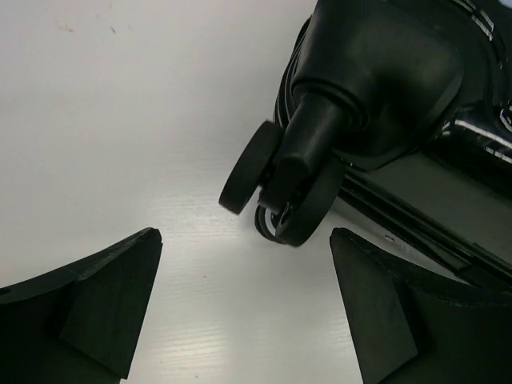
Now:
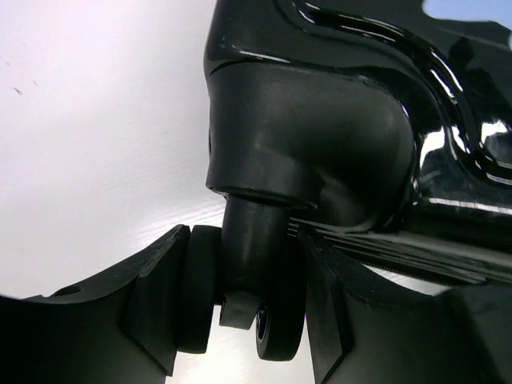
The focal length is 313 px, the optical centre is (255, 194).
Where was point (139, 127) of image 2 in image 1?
[214, 84]
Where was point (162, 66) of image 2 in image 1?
[245, 36]
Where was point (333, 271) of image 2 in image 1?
on the gripper
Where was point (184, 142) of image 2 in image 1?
[250, 106]
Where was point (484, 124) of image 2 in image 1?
out of view
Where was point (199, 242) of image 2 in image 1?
moved
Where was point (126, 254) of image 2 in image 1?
[177, 189]
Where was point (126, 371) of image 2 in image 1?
on the gripper
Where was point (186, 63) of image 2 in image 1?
[267, 39]
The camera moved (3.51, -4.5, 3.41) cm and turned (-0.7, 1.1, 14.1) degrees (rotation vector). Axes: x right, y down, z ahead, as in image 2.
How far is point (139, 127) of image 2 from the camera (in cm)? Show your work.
Match in image 1: (214, 84)
Lens distortion: small
Corrected for the turn = (214, 84) rotated by (0.7, -1.1, -14.1) degrees = (181, 93)
Parallax in x = 181 - 139 = 42 px
Pixels from centre = 181 - 255 = -74 px
Depth = (focal length * move right - pixels from centre * move ahead) / parallax = (313 * 3.51 - (-74) * 3.41) / 42 = (1098.63 - (-252.34)) / 42 = 1350.97 / 42 = 32.2 cm
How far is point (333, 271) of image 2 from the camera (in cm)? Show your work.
Match in image 1: it moves with the camera, so can't triangulate
Estimated depth ≈ 8.8 cm
